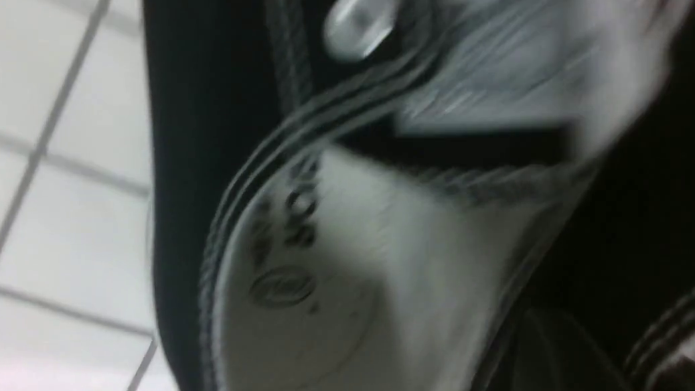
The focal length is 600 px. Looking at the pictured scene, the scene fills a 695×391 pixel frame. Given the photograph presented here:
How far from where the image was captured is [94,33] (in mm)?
149

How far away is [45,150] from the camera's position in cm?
15.2

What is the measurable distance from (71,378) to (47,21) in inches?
3.82

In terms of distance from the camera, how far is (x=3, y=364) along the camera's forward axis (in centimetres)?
16.2

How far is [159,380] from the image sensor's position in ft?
0.586

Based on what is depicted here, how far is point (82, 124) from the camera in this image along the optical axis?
0.153 m

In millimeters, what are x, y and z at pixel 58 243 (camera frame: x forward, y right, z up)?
(159, -77, -13)

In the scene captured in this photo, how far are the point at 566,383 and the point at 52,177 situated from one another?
5.10 inches

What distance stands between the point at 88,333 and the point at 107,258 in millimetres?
23

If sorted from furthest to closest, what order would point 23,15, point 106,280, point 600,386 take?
1. point 106,280
2. point 23,15
3. point 600,386

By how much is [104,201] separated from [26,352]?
4.7 cm

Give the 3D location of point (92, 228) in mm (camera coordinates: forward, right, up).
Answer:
(161, -68, -9)

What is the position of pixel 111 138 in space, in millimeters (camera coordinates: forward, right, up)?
(157, -61, 15)

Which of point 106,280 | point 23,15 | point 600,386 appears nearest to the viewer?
point 600,386

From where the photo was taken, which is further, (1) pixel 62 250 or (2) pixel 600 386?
(1) pixel 62 250

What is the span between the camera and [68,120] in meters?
0.152

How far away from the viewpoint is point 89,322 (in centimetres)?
16.7

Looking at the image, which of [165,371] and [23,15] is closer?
[23,15]

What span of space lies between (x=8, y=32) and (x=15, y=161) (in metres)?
0.031

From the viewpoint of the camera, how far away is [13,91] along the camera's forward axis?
146 millimetres

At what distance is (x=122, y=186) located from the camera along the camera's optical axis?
0.161m

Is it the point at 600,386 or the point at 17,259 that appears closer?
the point at 600,386
